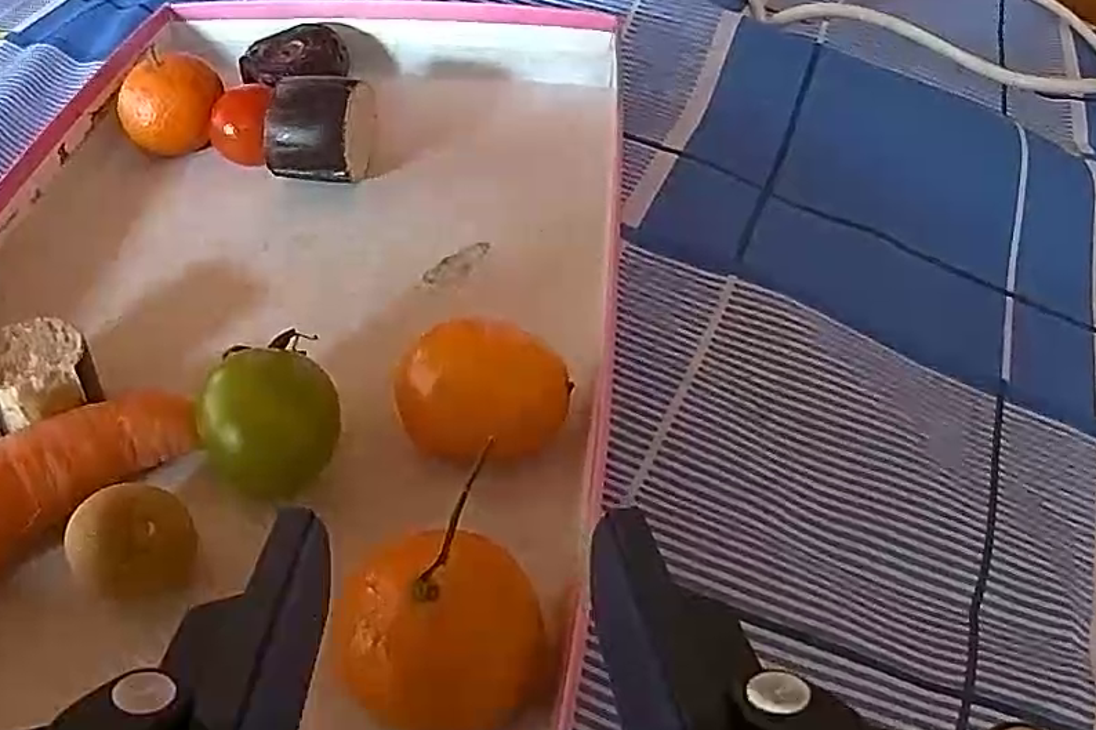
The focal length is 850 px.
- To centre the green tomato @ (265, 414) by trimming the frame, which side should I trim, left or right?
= right
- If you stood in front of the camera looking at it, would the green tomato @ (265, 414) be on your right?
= yes
